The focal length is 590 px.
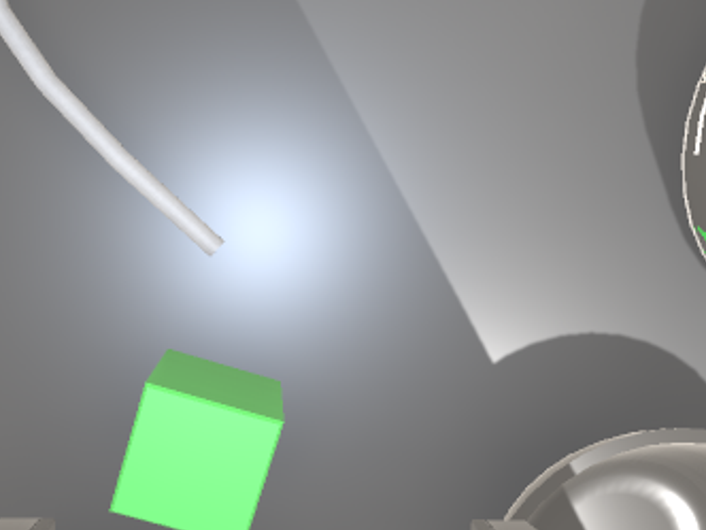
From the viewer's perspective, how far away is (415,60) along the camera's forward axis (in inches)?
5.16

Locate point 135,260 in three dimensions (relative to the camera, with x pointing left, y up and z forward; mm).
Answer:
(48, 1, 127)

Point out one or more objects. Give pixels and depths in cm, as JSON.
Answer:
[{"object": "block", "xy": [200, 448], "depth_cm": 10.6}]

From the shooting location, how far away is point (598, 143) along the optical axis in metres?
0.139

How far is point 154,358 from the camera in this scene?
0.424 feet

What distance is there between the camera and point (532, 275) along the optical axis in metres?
0.140

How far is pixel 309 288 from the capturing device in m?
0.133

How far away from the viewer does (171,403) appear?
0.104 meters

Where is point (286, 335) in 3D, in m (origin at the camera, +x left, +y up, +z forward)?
(0.015, -0.016, 0.133)

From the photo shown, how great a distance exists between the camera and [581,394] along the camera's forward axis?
145mm

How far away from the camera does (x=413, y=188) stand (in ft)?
0.440
